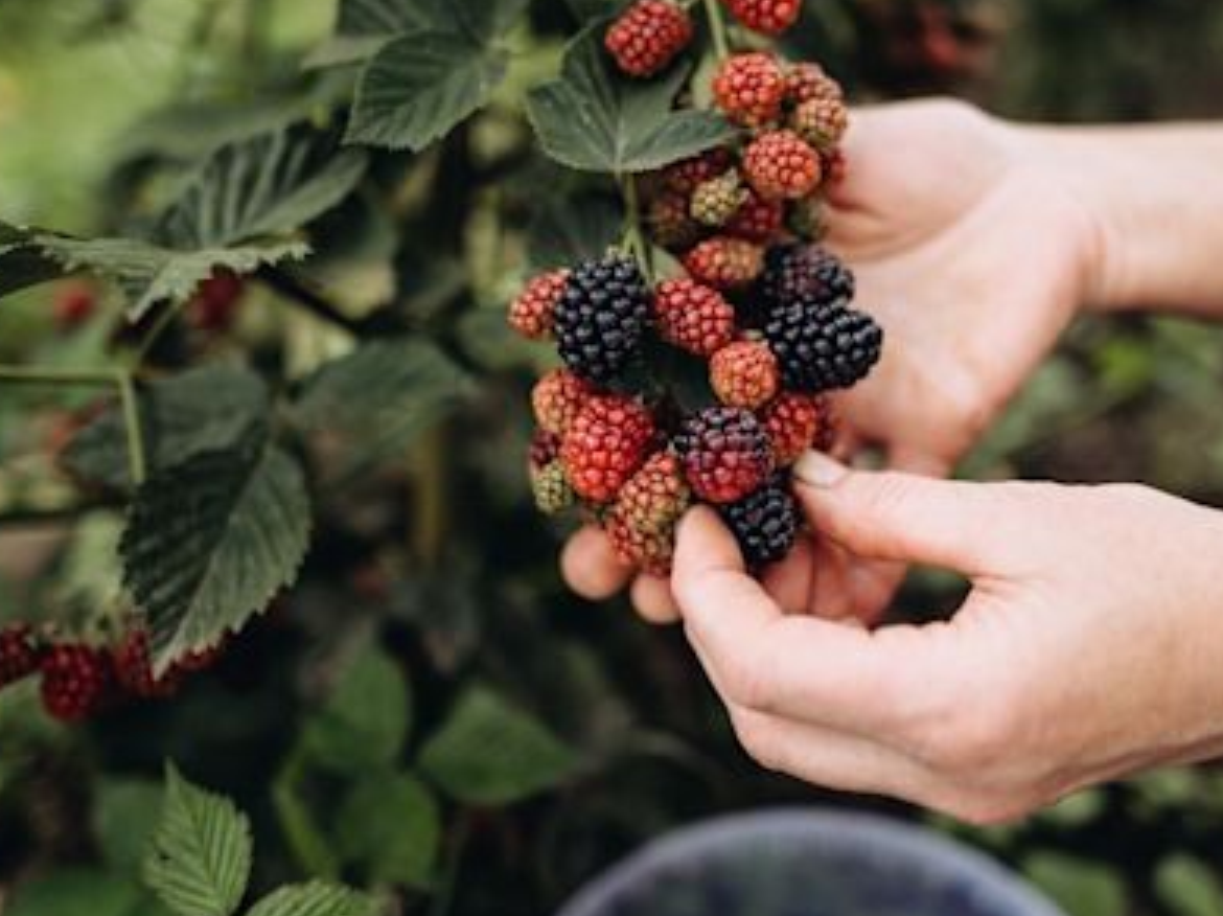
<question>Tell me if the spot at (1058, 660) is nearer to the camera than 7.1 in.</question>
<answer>no</answer>
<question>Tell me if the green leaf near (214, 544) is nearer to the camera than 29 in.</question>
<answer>yes</answer>
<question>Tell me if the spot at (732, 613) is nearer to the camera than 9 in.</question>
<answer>no</answer>
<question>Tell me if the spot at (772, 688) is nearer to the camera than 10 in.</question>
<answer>no</answer>
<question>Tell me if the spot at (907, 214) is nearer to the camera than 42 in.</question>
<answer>yes</answer>
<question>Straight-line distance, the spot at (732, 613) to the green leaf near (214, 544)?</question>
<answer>About 4.8 in, straight-line.</answer>
